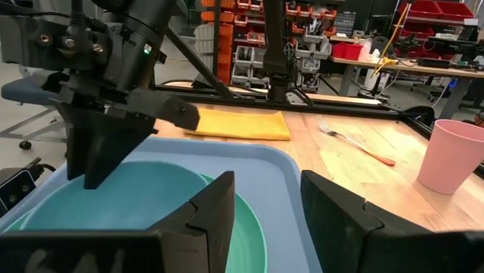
Is the tray located at (268, 175) to the gripper's left or to its right?
Options: right | left
Answer: right
From the tips of the fingers, how far forward along the approach axis is the pink cup located at (454, 155)?
Options: 50.4 cm | 24.4 cm | 214.3 cm | 103.9 cm
Answer: 24.4 cm
Sideways, where's the yellow napkin located at (225, 124) compared to the fingertips?
Options: left 5.0 cm | right 5.0 cm
Answer: left 5.0 cm
What's the lateral misalignment of the pink cup located at (454, 155) relative to the jaws?
Options: right 31.6 cm | left 31.6 cm
Answer: right 31.6 cm
